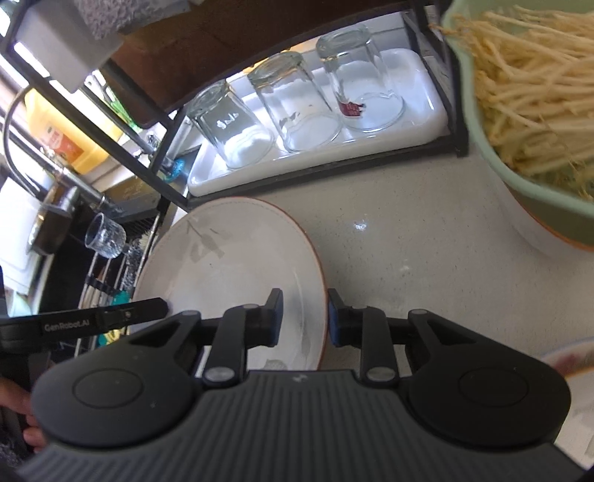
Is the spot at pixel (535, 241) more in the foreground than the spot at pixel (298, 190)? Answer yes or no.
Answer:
yes
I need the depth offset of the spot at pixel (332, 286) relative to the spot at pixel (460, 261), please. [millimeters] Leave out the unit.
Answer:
33
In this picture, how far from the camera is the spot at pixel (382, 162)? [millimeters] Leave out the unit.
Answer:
220
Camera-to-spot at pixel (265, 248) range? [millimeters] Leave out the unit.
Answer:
185
